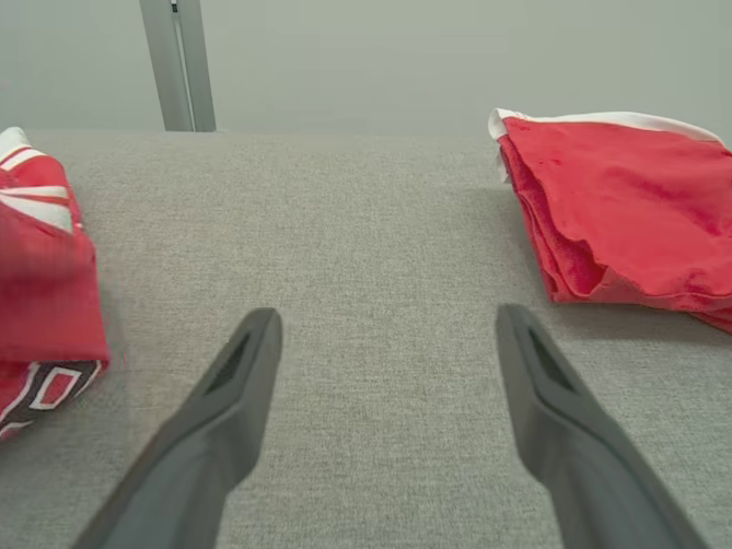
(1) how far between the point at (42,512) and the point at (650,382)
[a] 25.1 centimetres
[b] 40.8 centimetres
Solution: a
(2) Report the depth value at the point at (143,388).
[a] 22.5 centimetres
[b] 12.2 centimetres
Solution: a
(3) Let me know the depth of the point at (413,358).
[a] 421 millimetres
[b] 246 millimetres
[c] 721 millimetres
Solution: b
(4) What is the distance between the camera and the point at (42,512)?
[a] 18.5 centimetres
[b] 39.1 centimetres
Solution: a
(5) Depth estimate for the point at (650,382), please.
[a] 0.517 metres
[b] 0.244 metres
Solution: b
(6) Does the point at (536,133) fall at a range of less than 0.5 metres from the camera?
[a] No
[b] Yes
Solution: b
